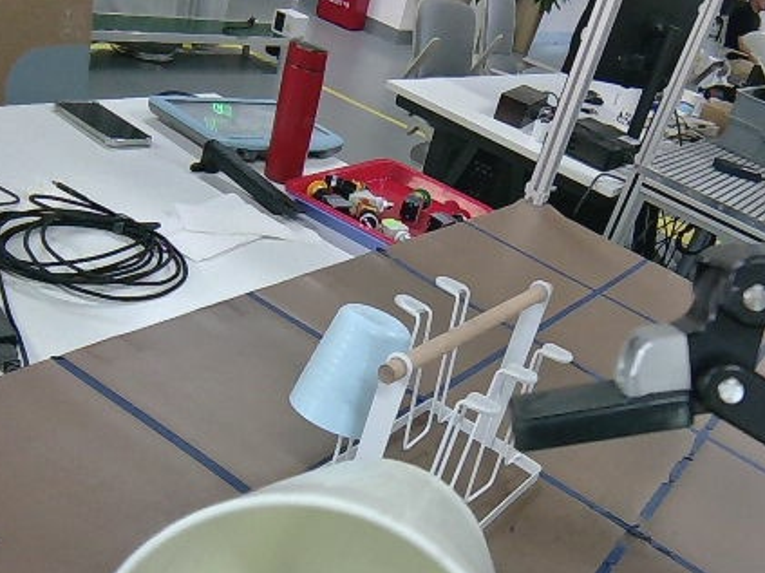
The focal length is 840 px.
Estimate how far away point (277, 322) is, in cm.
88.0
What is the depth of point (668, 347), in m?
0.165
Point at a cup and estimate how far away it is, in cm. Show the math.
Position in the image: (331, 393)
Edges: (317, 426), (382, 311)
Apparent size = √((382 - 317)² + (426 - 311)²) = 132 px
Physical size ≈ 9.7 cm
Depth = focal length × physical size / apparent size = 840 × 9.7 / 132 = 61.7 cm
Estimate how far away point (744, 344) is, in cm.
16.6
